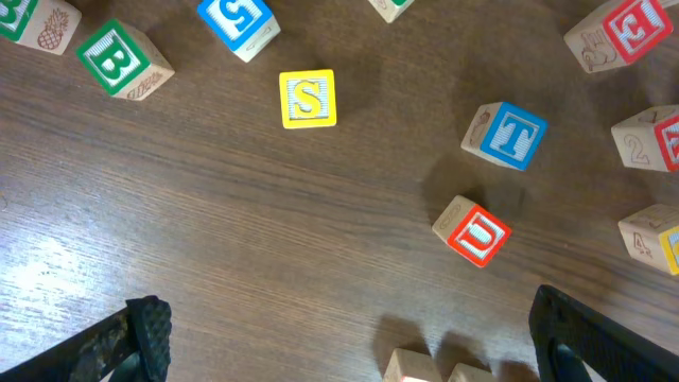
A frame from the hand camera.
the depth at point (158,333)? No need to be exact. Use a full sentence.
Point (158,333) lies at roughly 0.08 meters from the camera.
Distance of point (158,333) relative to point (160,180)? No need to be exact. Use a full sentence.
The direct distance between point (160,180) and point (158,333) works out to 0.17 meters.
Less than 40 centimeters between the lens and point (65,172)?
yes
